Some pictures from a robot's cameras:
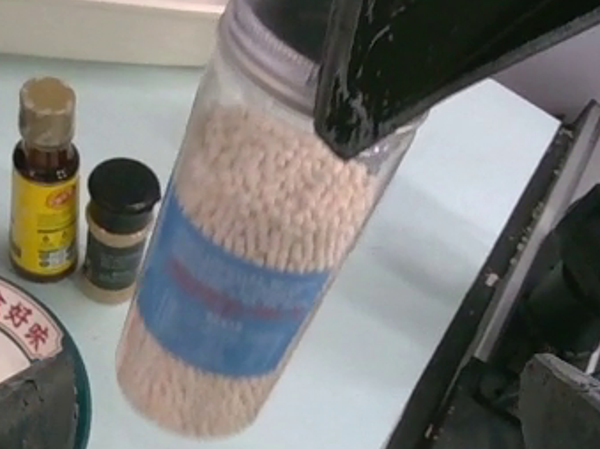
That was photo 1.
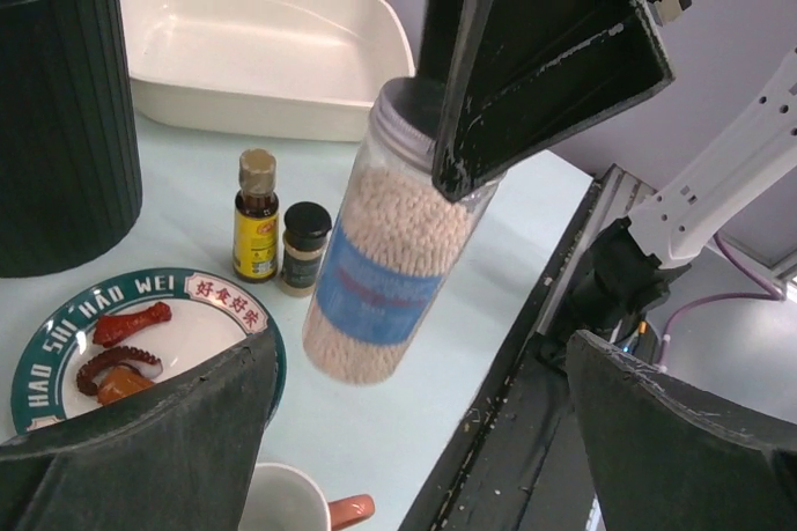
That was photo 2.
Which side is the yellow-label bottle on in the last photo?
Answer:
left
